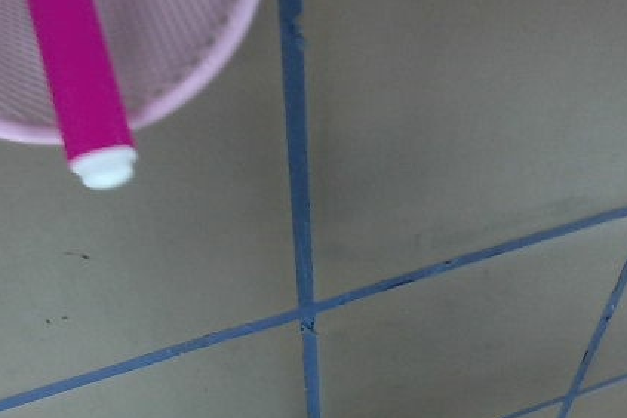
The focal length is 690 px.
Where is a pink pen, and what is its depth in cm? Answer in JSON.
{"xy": [79, 71], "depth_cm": 14.5}
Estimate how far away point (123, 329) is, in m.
0.38
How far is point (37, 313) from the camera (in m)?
0.35
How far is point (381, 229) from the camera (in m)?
0.38
